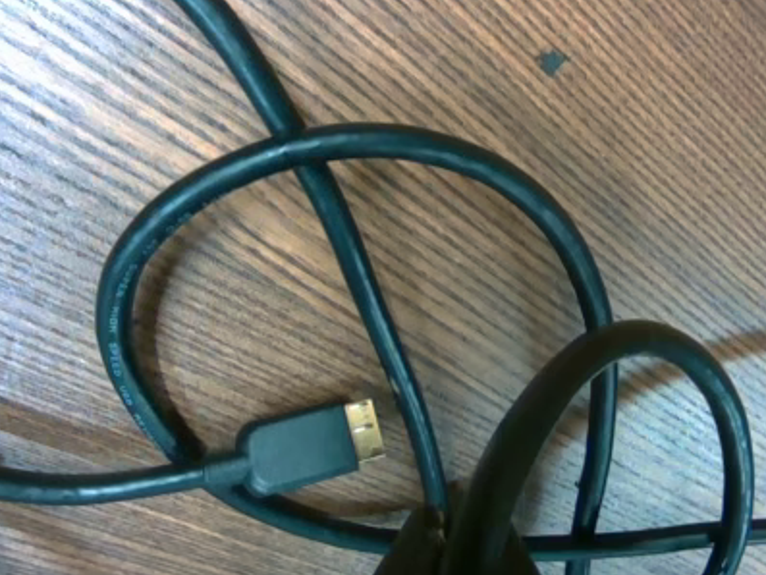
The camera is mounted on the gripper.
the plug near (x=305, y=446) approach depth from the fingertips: 1.1 inches
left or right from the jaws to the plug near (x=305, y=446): Left
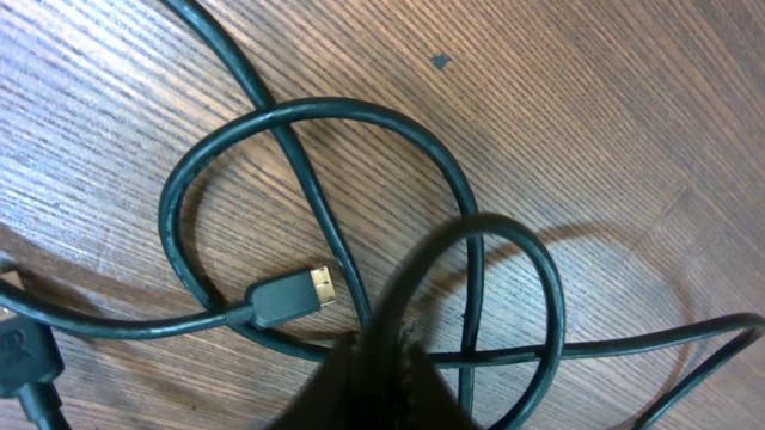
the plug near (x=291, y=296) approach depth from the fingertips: 1.2 inches
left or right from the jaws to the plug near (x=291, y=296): Left
